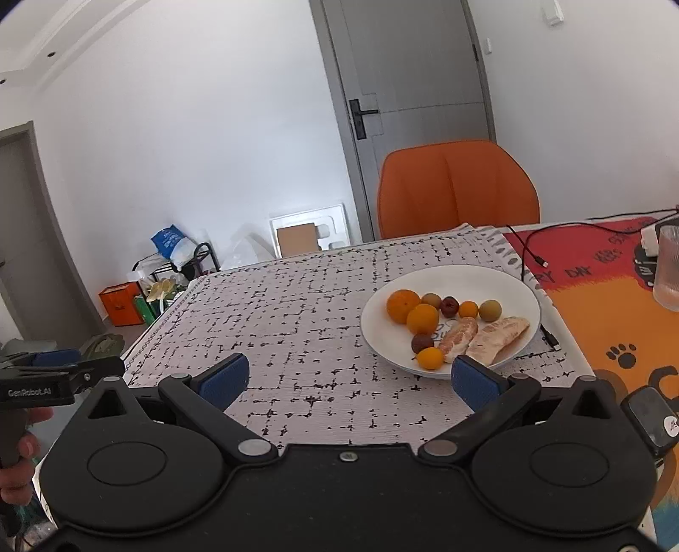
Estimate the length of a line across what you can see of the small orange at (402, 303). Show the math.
Real span: about 4.0 cm
Opposite edges: (391, 318), (411, 291)
Span in pixels = sqrt((411 - 391)^2 + (318 - 291)^2) = 34 px
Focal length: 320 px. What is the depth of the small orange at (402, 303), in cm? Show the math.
Depth = focal length * real span / span in pixels = 320 * 4.0 / 34 = 37.6 cm
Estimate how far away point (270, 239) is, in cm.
197.8
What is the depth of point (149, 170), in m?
1.771
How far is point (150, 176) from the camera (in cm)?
179.1
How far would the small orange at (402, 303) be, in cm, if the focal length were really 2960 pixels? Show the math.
Depth = focal length * real span / span in pixels = 2960 * 4.0 / 34 = 348.2 cm
